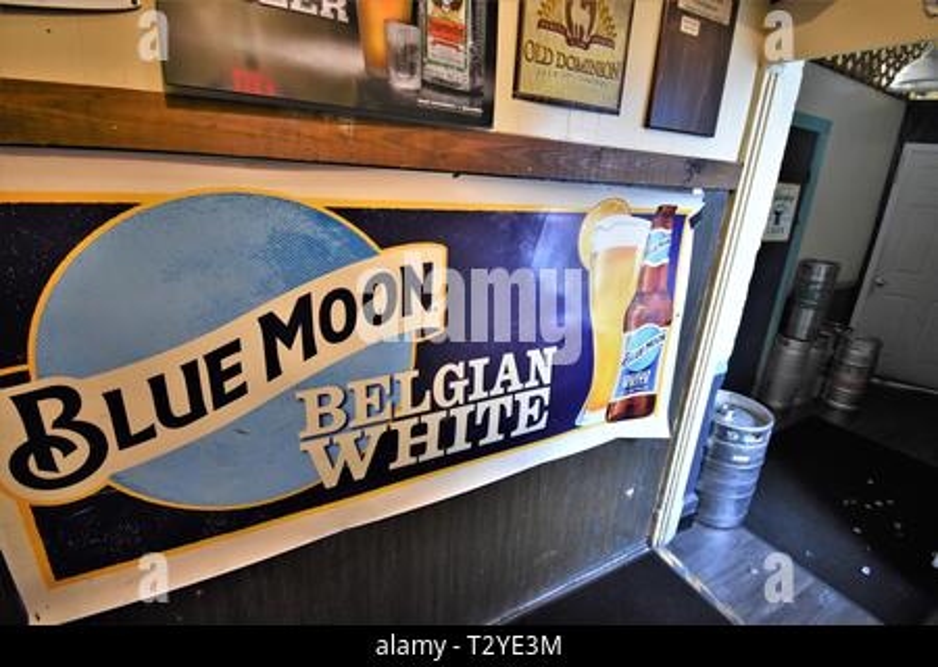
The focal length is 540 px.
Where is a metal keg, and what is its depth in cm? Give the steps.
Position in the image: (732, 459)
Edges: (718, 526), (745, 397)
Apparent size = √((745 − 718)² + (526 − 397)²) = 132 px
Real size ≈ 57.0 cm
Depth = focal length × real size / apparent size = 540 × 57.0 / 132 = 233.2 cm
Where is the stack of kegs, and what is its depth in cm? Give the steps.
Position in the image: (801, 340)
Edges: (780, 411), (824, 261)
Apparent size = √((824 − 780)² + (411 − 261)²) = 156 px
Real size ≈ 96.8 cm
Depth = focal length × real size / apparent size = 540 × 96.8 / 156 = 335.1 cm
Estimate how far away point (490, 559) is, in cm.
177.6
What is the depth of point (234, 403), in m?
1.238
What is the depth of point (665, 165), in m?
1.572
